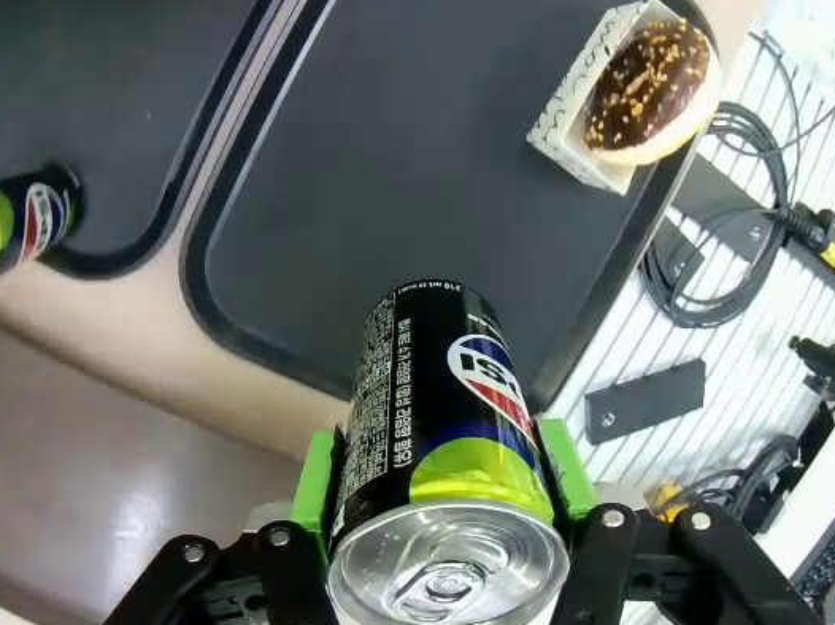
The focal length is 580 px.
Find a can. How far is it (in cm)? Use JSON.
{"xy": [448, 552], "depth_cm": 10.1}
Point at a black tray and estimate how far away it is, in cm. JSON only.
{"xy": [380, 170], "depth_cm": 33.4}
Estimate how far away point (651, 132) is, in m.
0.27
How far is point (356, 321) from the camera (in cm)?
35.8
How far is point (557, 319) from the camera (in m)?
0.38
